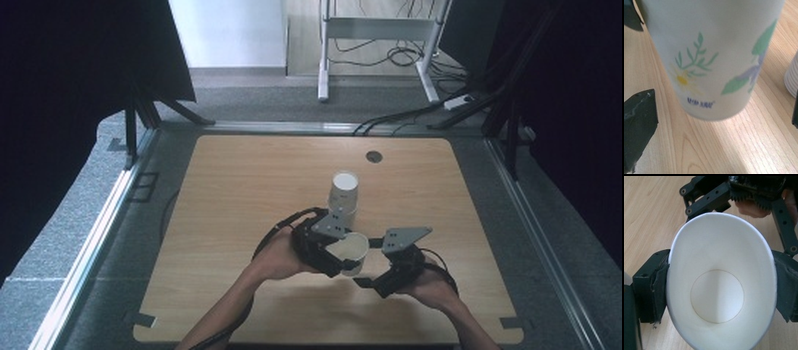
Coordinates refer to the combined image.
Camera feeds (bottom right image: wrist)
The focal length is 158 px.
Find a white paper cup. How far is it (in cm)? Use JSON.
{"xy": [722, 284], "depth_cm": 11.7}
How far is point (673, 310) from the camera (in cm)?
8.3
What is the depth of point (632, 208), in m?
0.346
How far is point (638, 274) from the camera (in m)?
0.069
